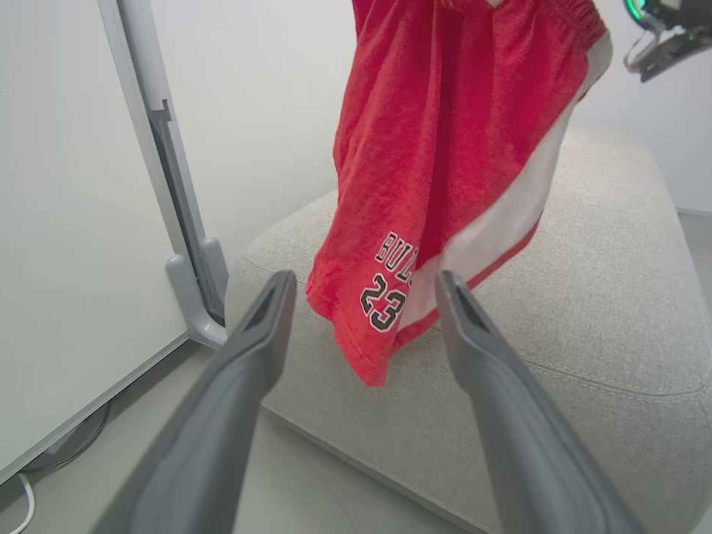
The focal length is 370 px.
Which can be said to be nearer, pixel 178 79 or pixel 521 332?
pixel 521 332

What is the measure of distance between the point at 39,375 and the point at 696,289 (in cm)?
84.8

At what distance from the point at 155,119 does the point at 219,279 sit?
0.329 m

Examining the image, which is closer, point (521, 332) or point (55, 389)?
point (521, 332)

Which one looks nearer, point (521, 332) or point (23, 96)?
point (521, 332)

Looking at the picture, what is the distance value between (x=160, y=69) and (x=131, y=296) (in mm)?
379

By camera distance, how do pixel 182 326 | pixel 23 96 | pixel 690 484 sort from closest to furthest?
pixel 690 484
pixel 23 96
pixel 182 326

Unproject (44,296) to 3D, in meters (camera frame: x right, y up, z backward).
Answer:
(-0.440, -0.042, -0.526)

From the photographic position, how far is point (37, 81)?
0.455m

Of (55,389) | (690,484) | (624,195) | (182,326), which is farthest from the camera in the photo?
(182,326)

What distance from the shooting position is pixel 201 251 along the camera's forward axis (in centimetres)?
74.6

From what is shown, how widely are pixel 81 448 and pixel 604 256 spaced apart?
838 mm

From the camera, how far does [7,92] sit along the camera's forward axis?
433mm

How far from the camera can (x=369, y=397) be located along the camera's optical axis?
38.5cm

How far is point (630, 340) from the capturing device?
0.940ft

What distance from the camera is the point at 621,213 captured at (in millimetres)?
462

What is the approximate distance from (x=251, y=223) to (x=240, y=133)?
7.76 inches

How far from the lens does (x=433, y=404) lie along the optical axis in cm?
34.0

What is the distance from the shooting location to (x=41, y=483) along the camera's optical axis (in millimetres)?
584

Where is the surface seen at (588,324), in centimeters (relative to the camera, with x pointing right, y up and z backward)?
(20.1, -5.0, -30.2)

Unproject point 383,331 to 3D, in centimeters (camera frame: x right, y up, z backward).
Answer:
(1.8, -4.0, -22.7)

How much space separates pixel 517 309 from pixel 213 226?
627mm

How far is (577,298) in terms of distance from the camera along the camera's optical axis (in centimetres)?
32.4
